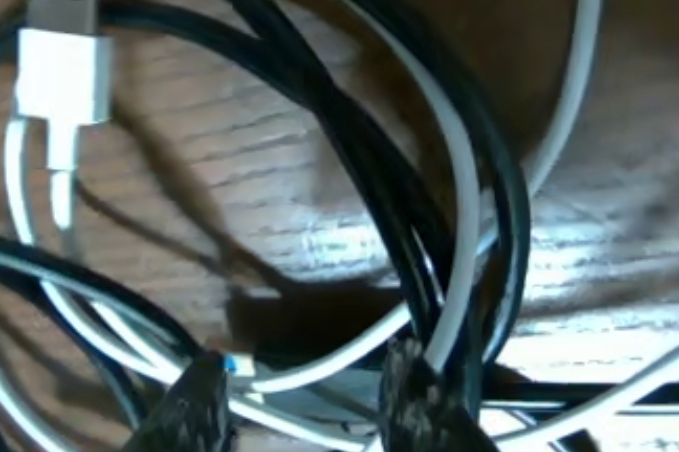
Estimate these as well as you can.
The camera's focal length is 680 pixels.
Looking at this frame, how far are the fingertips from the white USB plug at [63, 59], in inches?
2.6 in
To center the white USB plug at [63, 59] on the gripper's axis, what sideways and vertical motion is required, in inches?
1.4 in left; 1.7 in up
